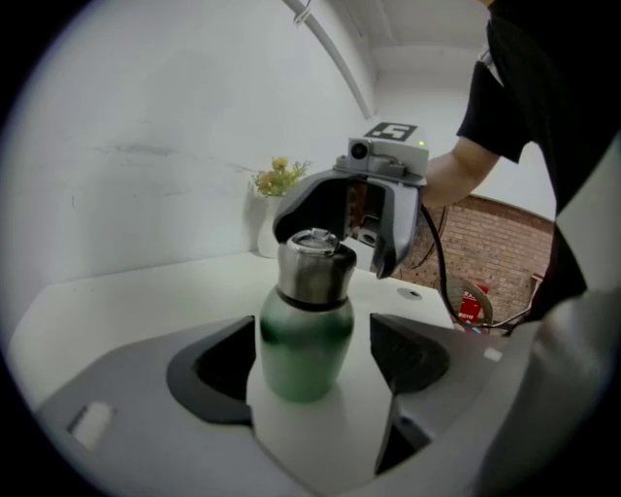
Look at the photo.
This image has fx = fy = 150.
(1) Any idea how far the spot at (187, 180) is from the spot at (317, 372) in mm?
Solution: Around 474 millimetres.
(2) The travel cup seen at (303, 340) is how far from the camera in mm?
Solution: Roughly 86 millimetres.
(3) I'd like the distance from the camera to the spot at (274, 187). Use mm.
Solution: I'd say 422 millimetres.
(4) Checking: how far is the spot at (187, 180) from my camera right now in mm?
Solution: The spot at (187, 180) sits about 296 millimetres away.
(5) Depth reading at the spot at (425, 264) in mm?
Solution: The spot at (425, 264) sits about 1362 millimetres away.
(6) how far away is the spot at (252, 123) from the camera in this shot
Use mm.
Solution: The spot at (252, 123) sits about 396 millimetres away.
